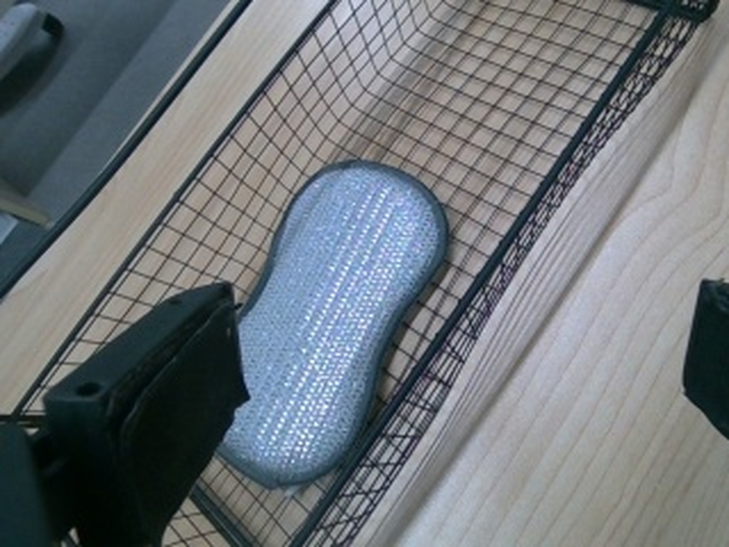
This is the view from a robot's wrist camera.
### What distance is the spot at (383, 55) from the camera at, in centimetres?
Looks like 33.3 centimetres.

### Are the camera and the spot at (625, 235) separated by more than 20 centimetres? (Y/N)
Y

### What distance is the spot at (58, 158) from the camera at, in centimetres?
Depth: 132.3 centimetres.

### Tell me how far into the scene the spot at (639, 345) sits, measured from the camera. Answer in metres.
About 0.220 metres from the camera.

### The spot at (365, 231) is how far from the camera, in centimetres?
26.8 centimetres, roughly.

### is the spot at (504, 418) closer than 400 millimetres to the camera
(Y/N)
Y

